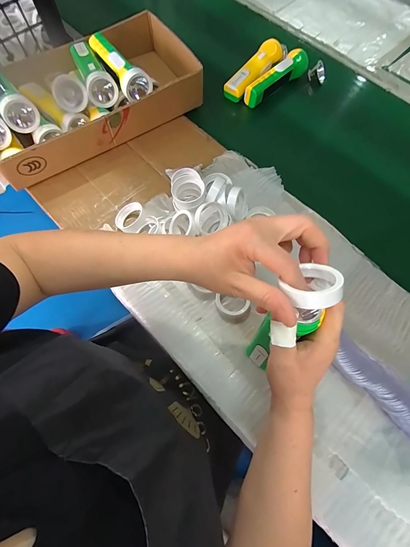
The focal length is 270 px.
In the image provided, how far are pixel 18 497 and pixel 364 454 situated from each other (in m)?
0.387

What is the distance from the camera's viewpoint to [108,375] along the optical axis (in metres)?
0.236

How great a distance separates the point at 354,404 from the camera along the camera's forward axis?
371 millimetres

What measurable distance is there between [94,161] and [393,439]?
0.660m

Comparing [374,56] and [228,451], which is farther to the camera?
[374,56]

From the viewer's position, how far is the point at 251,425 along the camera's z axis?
363 mm

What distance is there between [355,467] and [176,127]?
2.113 feet

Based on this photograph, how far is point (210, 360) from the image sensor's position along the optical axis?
0.390 meters

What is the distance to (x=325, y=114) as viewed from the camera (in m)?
0.674

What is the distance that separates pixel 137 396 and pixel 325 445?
273 mm

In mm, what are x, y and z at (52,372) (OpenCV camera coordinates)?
(-123, 80, 217)

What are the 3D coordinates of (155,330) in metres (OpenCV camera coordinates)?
(-0.076, 0.087, 0.409)

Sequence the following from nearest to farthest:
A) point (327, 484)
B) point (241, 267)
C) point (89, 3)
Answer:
point (241, 267), point (327, 484), point (89, 3)

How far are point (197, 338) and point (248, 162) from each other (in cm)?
34.5

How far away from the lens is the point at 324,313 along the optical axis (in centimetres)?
25.6

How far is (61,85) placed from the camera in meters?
0.462

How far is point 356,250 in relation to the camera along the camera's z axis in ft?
1.507

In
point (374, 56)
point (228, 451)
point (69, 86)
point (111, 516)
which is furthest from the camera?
point (374, 56)

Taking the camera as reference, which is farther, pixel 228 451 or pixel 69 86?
pixel 69 86

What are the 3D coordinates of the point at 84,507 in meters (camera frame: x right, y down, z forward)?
(-0.075, 0.146, 0.168)

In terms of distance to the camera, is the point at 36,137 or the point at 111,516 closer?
the point at 111,516

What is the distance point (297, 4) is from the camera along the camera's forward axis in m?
0.721

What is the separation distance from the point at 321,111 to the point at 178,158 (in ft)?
1.358
